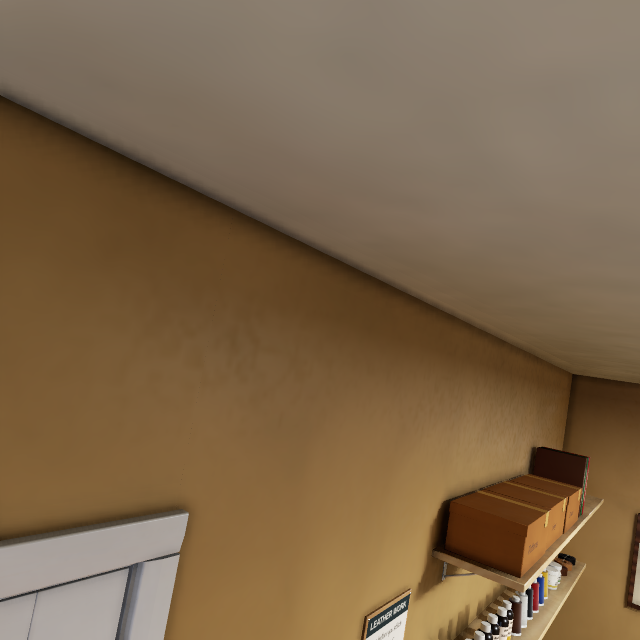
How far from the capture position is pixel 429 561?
4.421ft

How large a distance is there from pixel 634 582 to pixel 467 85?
306.3 cm

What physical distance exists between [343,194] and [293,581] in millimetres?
661

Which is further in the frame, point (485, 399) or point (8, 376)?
point (485, 399)

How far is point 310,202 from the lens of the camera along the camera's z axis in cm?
57.4

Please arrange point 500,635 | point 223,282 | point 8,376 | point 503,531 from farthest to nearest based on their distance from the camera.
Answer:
point 500,635 > point 503,531 > point 223,282 > point 8,376

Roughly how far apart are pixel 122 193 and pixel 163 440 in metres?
0.288

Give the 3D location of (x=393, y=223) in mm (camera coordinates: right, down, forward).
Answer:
(87, -115, 597)

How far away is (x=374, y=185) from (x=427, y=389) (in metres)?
0.825

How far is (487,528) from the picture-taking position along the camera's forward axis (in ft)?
4.298

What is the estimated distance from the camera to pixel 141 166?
54.4 centimetres

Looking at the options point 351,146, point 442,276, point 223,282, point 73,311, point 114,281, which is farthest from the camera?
point 442,276

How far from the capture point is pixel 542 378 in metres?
2.247

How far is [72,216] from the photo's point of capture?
0.490 m

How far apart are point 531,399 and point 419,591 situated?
1088mm

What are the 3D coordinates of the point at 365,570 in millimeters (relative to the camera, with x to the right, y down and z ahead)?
(95, 526, 1056)

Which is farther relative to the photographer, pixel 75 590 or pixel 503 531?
pixel 503 531

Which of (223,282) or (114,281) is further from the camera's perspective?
(223,282)

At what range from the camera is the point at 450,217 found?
539 millimetres

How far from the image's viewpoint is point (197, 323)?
628mm

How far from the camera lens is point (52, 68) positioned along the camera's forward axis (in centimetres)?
36.7

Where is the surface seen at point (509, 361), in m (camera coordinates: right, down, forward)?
(0.673, 0.147, 1.787)

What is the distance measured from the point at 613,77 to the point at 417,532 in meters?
1.198
